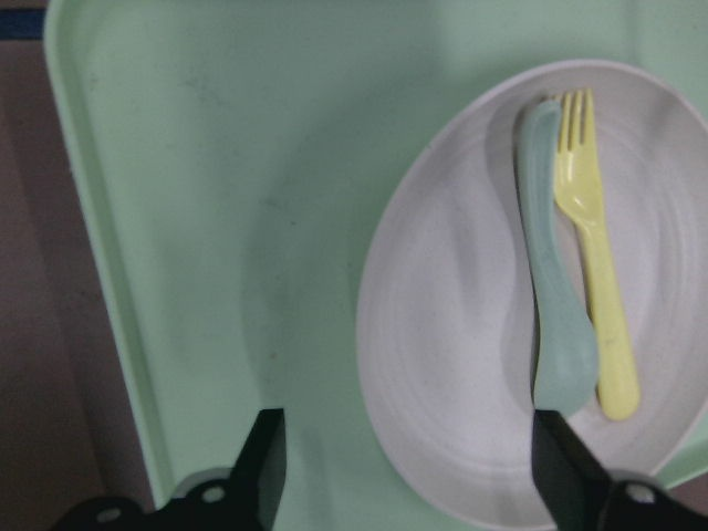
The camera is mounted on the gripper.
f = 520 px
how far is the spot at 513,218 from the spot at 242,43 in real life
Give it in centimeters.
It's about 13.8 cm.
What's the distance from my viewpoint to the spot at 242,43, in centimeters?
Estimated at 18.9 cm.
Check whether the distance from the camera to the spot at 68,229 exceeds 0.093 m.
Yes
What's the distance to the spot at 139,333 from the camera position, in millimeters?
191 mm, roughly.
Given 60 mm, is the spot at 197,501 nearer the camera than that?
No
